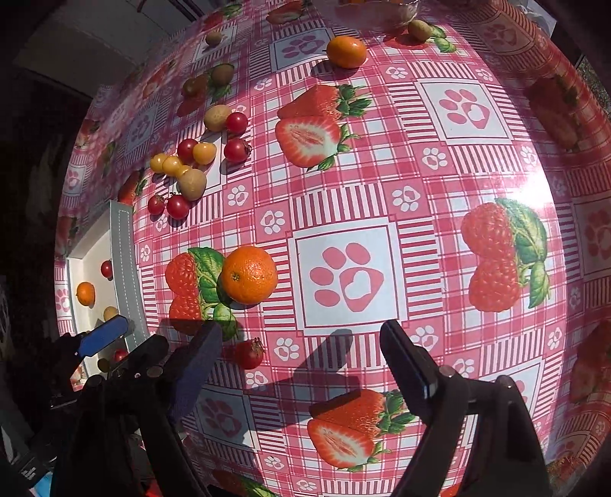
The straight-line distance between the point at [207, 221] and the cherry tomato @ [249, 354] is 116 millimeters.
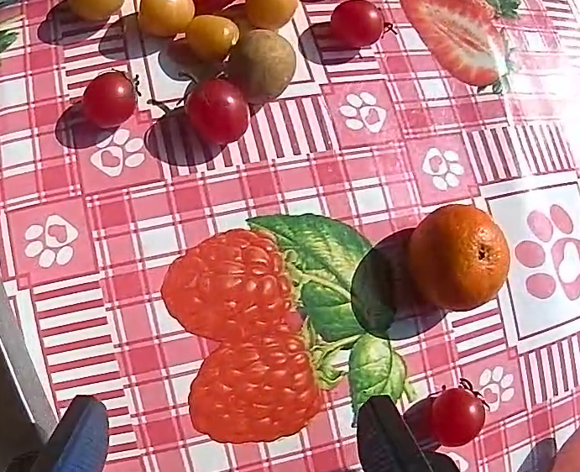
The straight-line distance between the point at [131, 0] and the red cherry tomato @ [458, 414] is 209 millimeters.
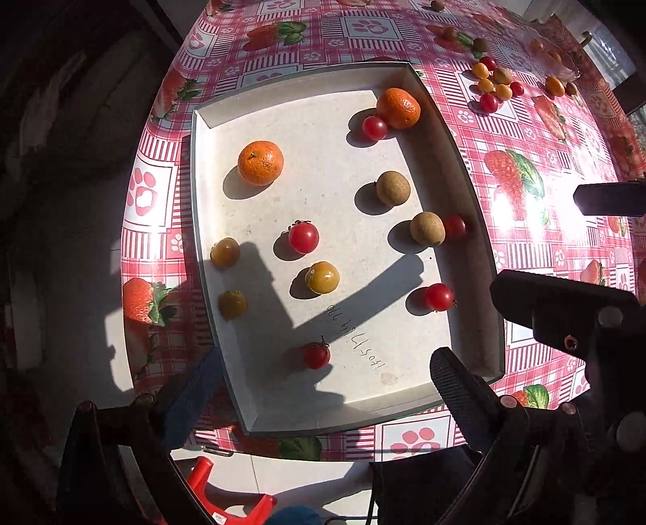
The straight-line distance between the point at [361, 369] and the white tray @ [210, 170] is 219 millimeters.
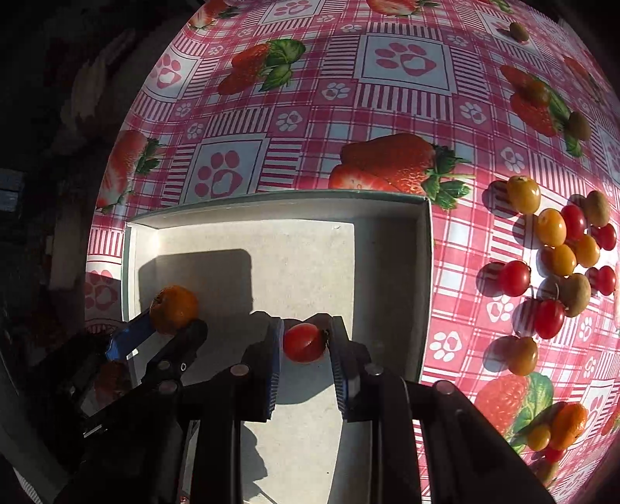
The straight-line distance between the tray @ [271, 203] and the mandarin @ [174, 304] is 92 millimeters.
